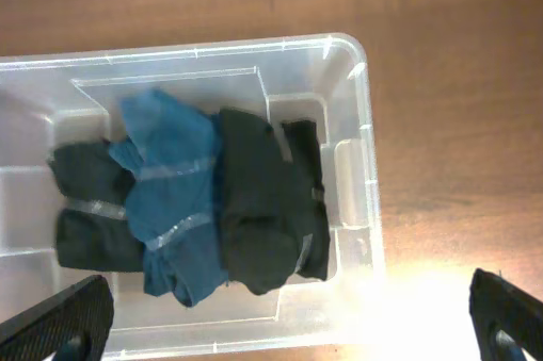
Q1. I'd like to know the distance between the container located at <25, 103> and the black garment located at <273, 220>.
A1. 31.2 cm

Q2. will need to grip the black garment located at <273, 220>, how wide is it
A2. 10.8 cm

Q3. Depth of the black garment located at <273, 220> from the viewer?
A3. 34.4 cm

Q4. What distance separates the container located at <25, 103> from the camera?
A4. 38.9 cm

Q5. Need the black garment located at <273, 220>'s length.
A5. 16.2 cm

